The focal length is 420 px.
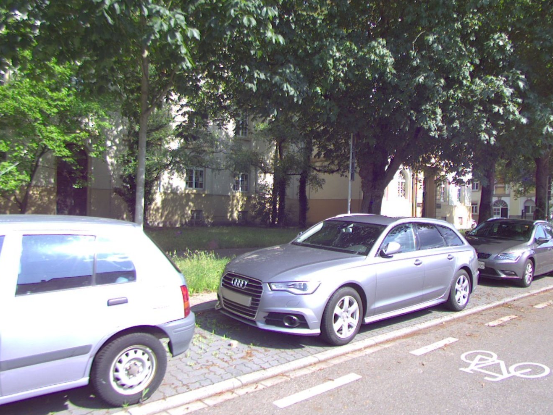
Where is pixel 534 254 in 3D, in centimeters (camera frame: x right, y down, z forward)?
(569, 100, 920)

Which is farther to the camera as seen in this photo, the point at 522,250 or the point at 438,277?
the point at 522,250

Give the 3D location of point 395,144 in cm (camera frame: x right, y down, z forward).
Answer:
(313, -159, 1095)

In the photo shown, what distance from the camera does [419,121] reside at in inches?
335

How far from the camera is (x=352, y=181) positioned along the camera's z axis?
10.4m

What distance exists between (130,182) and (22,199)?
17.3 ft

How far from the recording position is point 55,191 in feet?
77.3

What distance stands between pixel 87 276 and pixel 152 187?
19.7 meters

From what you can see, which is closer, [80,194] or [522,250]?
[522,250]

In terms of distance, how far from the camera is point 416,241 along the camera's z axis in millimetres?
6140

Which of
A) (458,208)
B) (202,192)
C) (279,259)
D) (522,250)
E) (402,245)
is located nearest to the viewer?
(279,259)

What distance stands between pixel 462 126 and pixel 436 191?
30.7 m

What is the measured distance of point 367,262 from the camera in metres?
5.14

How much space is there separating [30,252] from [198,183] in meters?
29.7

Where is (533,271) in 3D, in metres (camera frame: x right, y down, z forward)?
(5.76, 1.39, 9.31)

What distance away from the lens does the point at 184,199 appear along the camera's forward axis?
28456 mm

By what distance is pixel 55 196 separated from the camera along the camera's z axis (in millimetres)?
23553

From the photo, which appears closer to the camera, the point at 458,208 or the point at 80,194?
the point at 80,194

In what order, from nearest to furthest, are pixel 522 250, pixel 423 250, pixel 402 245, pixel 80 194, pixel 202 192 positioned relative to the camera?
pixel 423 250 < pixel 402 245 < pixel 522 250 < pixel 80 194 < pixel 202 192

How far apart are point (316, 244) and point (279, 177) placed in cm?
2194

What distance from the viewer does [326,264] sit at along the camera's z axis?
4.83 metres

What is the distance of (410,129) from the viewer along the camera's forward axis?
10252 mm

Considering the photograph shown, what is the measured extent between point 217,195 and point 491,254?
22.9 m
